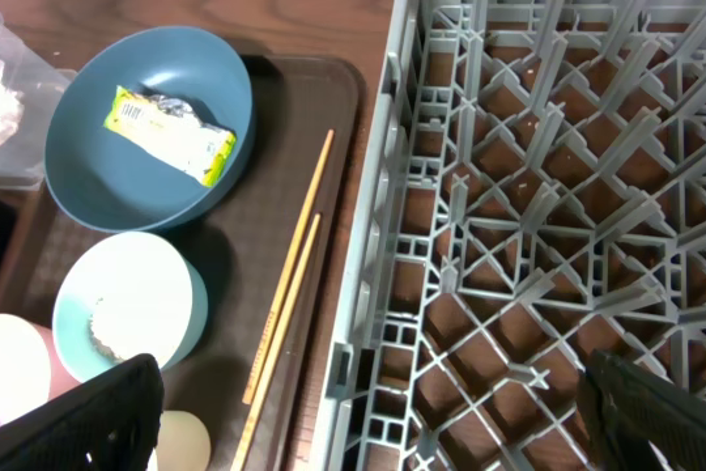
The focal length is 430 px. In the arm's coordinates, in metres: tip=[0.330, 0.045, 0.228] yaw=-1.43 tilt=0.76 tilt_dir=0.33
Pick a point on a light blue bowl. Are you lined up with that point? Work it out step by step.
Light blue bowl: at (134, 270)
Going straight down, the gripper lands at: (421, 378)
Offset right in the picture ≈ -0.244 m
Offset up in the picture ≈ 0.087 m
Picture right, in the arm's axes = (cos(yaw), sin(yaw)) = (cos(-1.43), sin(-1.43)) = (0.140, -0.990)
Picture up, in the arm's axes = (-sin(yaw), cos(yaw)) = (0.990, 0.140)
Move = offset right × picture right + offset up × picture up = -0.244 × (0.140, -0.990) + 0.087 × (0.990, 0.140) = (0.052, 0.254) m
New position = tip + move = (0.330, 0.045) + (0.052, 0.254) = (0.382, 0.299) m
Distance to move = √(0.052² + 0.254²) = 0.259 m
Lined up (within 0.02 m)? 0.259 ≥ 0.02, so no
